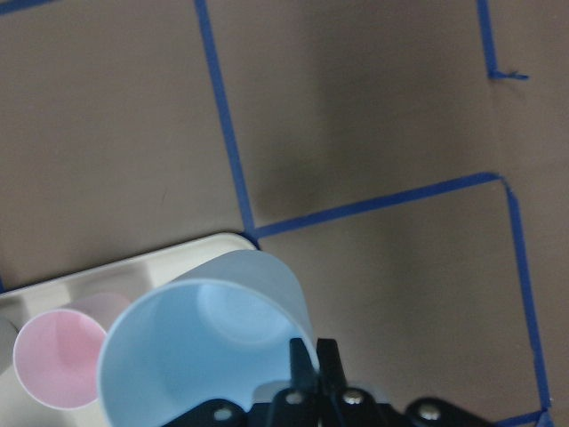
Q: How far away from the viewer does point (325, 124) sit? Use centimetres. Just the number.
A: 37.0
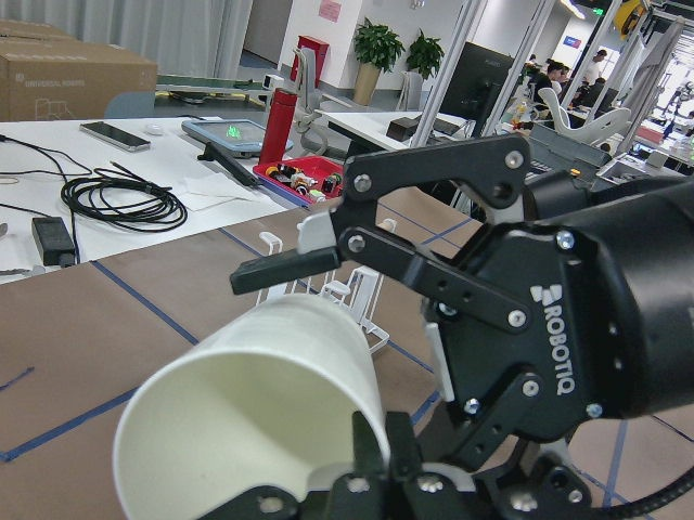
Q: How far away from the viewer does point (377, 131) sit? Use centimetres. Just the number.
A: 222.5
